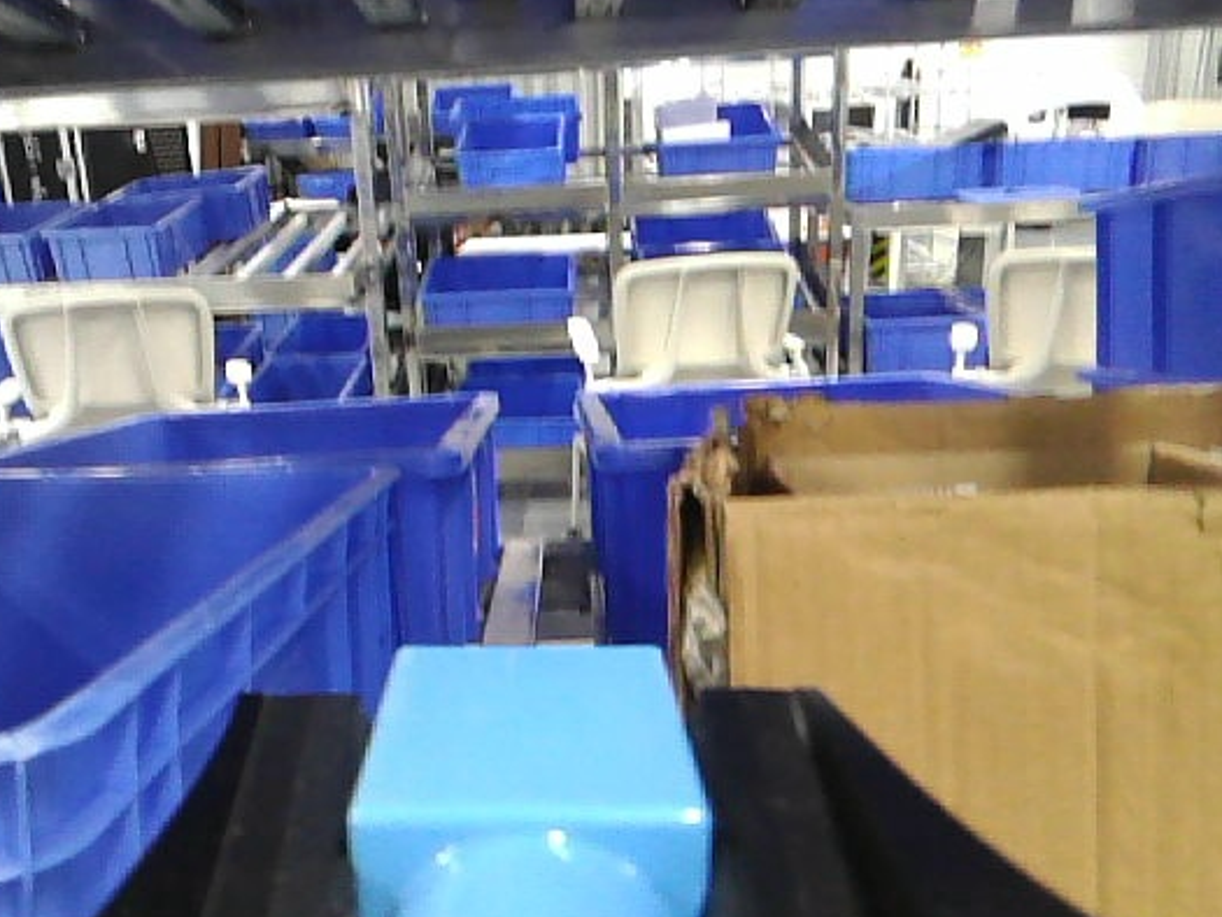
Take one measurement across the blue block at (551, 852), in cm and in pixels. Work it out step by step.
Real size ≈ 2.8 cm
Edge pixels: (352, 852), (708, 852)
Apparent size = 708 - 352 = 356 px
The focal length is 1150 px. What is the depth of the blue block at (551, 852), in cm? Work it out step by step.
Distance = focal length * real size / apparent size = 1150 * 2.8 / 356 = 9.0 cm
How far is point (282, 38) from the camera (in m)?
0.92
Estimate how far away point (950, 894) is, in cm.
7.8
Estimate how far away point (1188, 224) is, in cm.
84.5
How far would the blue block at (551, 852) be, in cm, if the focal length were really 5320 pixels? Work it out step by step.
Distance = focal length * real size / apparent size = 5320 * 2.8 / 356 = 41.8 cm
